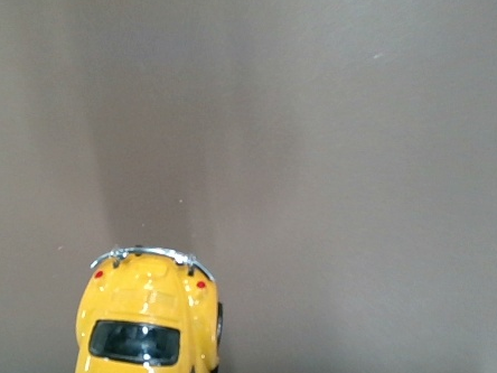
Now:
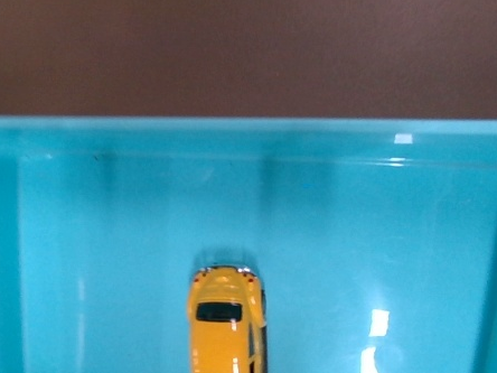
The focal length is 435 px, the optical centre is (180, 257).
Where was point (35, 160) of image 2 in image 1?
out of view
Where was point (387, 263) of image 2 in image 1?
out of view
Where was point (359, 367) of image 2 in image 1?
out of view
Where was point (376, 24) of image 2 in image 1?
[338, 368]
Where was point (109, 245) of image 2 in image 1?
out of view
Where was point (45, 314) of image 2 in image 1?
out of view
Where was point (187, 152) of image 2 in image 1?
out of view
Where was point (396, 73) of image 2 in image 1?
out of view
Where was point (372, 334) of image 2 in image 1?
out of view
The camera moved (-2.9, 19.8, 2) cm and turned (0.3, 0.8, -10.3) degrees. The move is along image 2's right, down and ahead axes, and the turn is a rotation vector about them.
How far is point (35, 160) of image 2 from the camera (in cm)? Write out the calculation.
Match in image 1: out of view, so can't triangulate
Depth by eye ≈ 29.3 cm
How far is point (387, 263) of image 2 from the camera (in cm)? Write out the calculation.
Match in image 1: out of view, so can't triangulate
Depth by eye ≈ 24.1 cm
